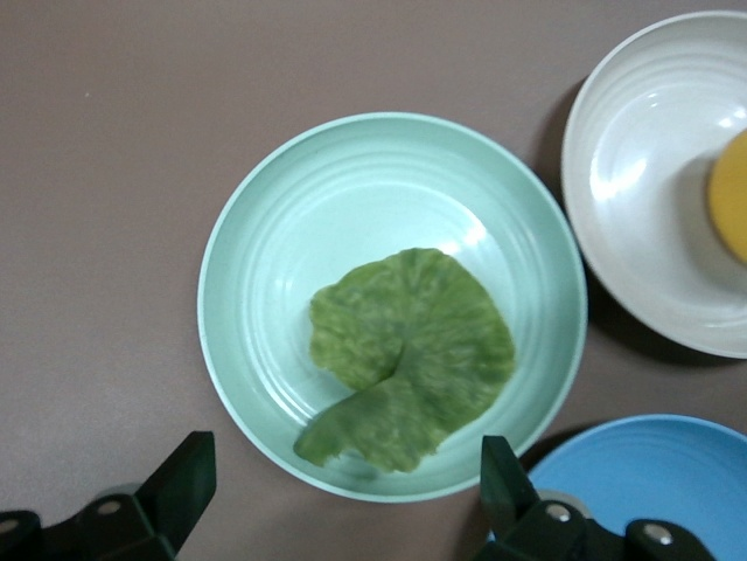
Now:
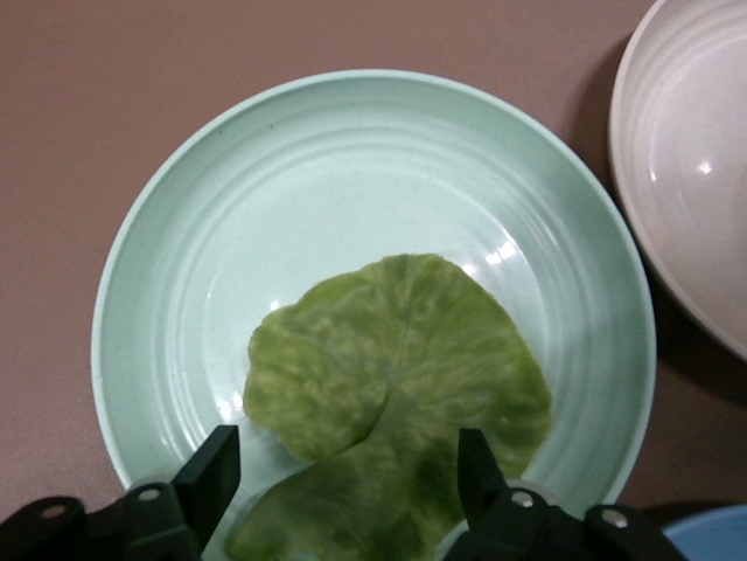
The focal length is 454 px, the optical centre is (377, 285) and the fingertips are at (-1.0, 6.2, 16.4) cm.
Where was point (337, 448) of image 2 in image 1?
[369, 384]
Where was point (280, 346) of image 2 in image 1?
[328, 313]
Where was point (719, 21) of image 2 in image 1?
[646, 74]
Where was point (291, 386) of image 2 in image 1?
[337, 341]
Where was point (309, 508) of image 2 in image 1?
[355, 421]
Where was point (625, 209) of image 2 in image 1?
[570, 217]
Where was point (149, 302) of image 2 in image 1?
[230, 282]
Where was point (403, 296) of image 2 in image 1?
[414, 278]
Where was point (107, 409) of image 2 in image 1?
[211, 358]
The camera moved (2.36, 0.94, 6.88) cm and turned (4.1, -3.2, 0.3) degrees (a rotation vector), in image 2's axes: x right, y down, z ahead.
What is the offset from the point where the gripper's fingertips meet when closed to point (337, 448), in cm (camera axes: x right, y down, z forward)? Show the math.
Same point in image 1: (369, 384)
Lens distortion: small
With the camera's turn undone = (369, 384) rotated by (-4.1, 3.2, -0.3) degrees = (395, 419)
Shift in x = 395 - 337 = 58 px
Pixels from centre = 395 - 377 = 18 px
Depth = (focal length * move right - pixels from centre * move ahead) / shift = (454 * 2.36 - 18 * 6.88) / 58 = (1071.44 - 123.84) / 58 = 947.6 / 58 = 16.3 cm
Right of the camera = (x - centre x) * depth / focal length = (337 - 377) * 16.3 / 454 = -1.4 cm
Down from the camera = (y - centre y) * depth / focal length = (448 - 285) * 16.3 / 454 = 5.9 cm
From the fingertips = (right, down, depth) - fingertips = (-1.4, 5.9, 16.3) - (-1.0, 6.2, 16.4) = (-0.4, -0.3, -0.1) cm
Between the fingers? yes
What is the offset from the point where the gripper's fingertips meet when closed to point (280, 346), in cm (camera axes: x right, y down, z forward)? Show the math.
Same point in image 1: (328, 313)
Lens distortion: small
With the camera's turn undone = (328, 313) rotated by (-4.1, 3.2, -0.3) degrees = (354, 346)
Shift in x = 354 - 280 = 74 px
Pixels from centre = 354 - 377 = -23 px
Depth = (focal length * move right - pixels from centre * move ahead) / shift = (454 * 2.36 - (-23) * 6.88) / 74 = (1071.44 - (-158.24)) / 74 = 1229.68 / 74 = 16.6 cm
Right of the camera = (x - centre x) * depth / focal length = (280 - 377) * 16.6 / 454 = -3.5 cm
Down from the camera = (y - centre y) * depth / focal length = (346 - 285) * 16.6 / 454 = 2.2 cm
From the fingertips = (right, down, depth) - fingertips = (-3.5, 2.2, 16.6) - (-1.0, 6.2, 16.4) = (-2.5, -4.0, 0.2) cm
Between the fingers? no
